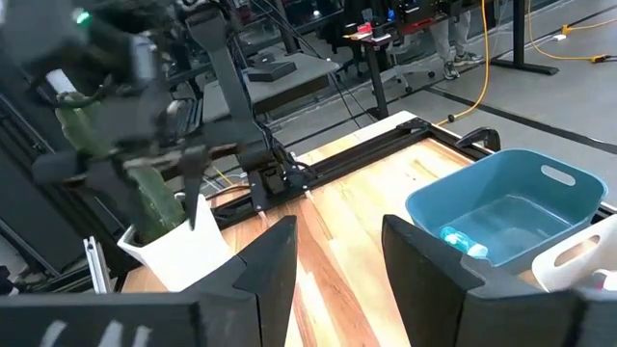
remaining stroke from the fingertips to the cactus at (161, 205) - 33.2 centimeters
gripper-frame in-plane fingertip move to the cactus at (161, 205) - 24.6 centimeters to the left, 15.8 centimeters down
